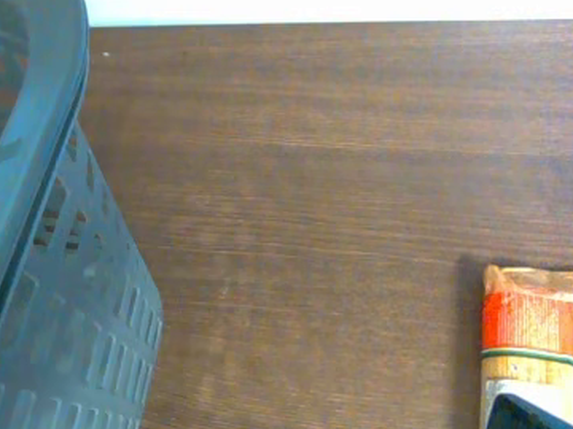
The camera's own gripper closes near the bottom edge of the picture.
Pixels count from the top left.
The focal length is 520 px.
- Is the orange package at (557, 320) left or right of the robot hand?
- Right.
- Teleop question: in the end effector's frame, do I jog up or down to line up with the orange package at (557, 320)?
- Down.
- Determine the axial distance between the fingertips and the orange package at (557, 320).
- ~0.210 metres.
